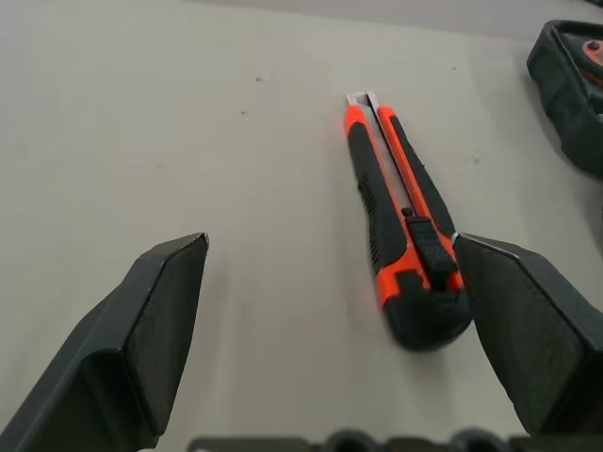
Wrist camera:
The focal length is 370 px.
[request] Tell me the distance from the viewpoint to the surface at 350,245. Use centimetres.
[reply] approximately 16.5 centimetres
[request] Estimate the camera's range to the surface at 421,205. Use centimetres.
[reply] approximately 17.0 centimetres
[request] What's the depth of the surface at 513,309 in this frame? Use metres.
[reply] approximately 0.074 metres
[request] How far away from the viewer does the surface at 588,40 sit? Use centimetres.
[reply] approximately 26.4 centimetres
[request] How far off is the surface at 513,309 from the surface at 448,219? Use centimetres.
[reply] approximately 9.7 centimetres
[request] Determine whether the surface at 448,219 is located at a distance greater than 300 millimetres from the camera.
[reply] no
